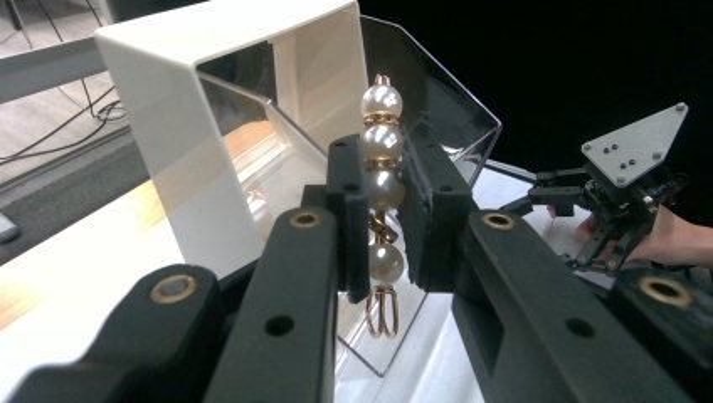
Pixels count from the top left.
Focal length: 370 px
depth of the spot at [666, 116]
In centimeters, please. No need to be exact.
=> 31 cm
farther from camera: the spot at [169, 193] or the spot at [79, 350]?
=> The spot at [79, 350]
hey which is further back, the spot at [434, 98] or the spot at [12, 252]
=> The spot at [12, 252]
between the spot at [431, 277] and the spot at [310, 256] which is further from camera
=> The spot at [431, 277]
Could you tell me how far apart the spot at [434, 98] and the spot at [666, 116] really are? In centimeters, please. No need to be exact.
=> 22 cm
